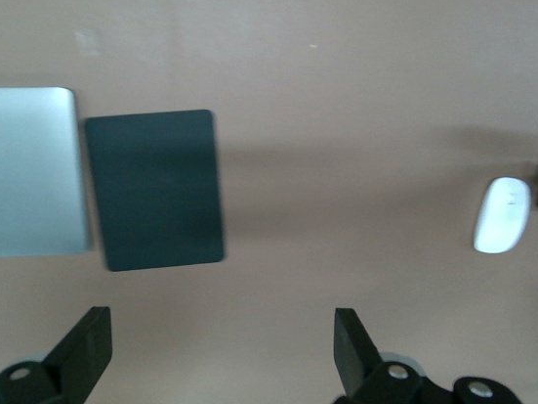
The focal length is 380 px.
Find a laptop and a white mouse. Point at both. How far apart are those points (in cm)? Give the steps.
Laptop: pixel (8, 186), depth ≈ 46.0 cm
White mouse: pixel (503, 217), depth ≈ 53.0 cm
Gap in the image plane ≈ 65.6 cm
Depth gap = 53.0 - 46.0 = 7.0 cm
Distance = √(gap in the image plane² + depth gap²) = √(65.6² + 7.0²) = 66.0 cm
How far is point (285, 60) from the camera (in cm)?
46.0
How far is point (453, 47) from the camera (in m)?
0.472
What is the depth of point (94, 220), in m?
0.489
